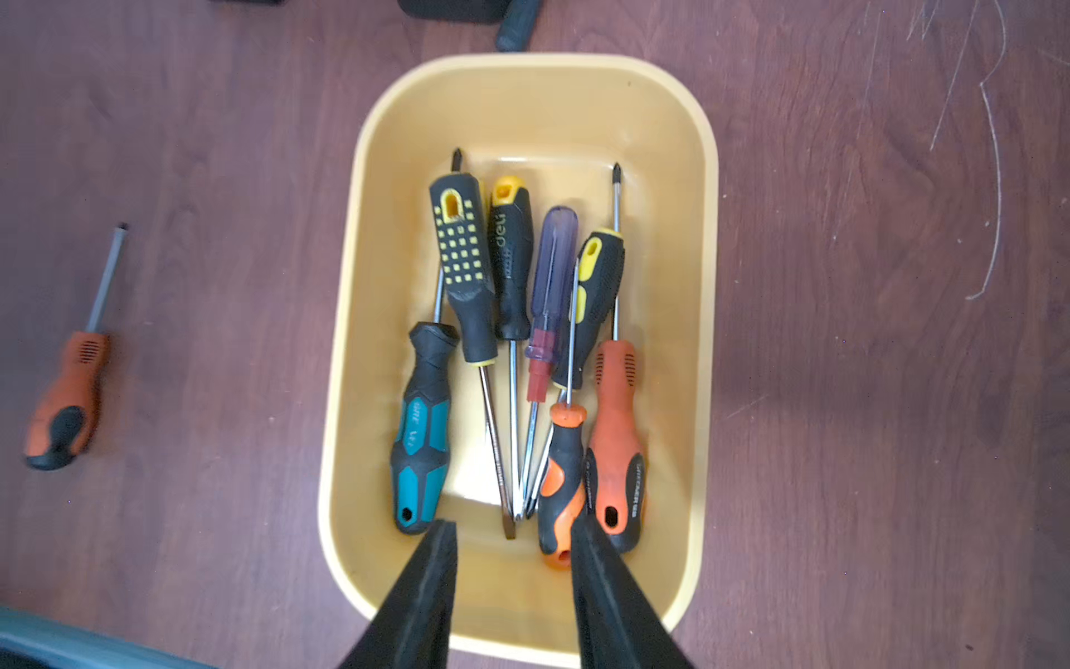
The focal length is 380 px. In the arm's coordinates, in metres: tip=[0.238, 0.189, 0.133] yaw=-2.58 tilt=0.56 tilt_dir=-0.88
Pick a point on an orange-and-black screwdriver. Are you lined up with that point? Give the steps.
Orange-and-black screwdriver: at (614, 463)
Spot straight below the gripper: (536, 445)
Gap right in the image: about 0.040 m
Gap up in the image: about -0.003 m
Image right, in the arm's axes = (cos(yaw), sin(yaw)) = (cos(-2.58), sin(-2.58)) = (-0.846, -0.533)
Image up, in the arm's axes = (-sin(yaw), cos(yaw)) = (0.533, -0.846)
Move = gap right * image right + gap up * image up = 0.040 * (-0.846, -0.533) + (-0.003) * (0.533, -0.846) = (-0.035, -0.019) m
New position = tip + move = (0.238, 0.189) + (-0.035, -0.019) = (0.203, 0.170) m
Length of the move = sqrt((-0.035)^2 + (-0.019)^2) = 0.040 m
Lined up (within 0.02 m)? 0.040 >= 0.02, so no
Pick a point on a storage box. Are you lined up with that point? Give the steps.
Storage box: at (544, 119)
Spot straight below the gripper: (536, 445)
Gap right in the image: about 0.004 m
Gap up in the image: about 0.168 m
Image right, in the arm's axes = (cos(yaw), sin(yaw)) = (cos(-2.58), sin(-2.58)) = (-0.846, -0.533)
Image up, in the arm's axes = (-sin(yaw), cos(yaw)) = (0.533, -0.846)
Move = gap right * image right + gap up * image up = 0.004 * (-0.846, -0.533) + 0.168 * (0.533, -0.846) = (0.086, -0.144) m
New position = tip + move = (0.238, 0.189) + (0.086, -0.144) = (0.324, 0.045) m
Length of the move = sqrt(0.086^2 + (-0.144)^2) = 0.168 m
Lined up (within 0.02 m)? 0.168 >= 0.02, so no
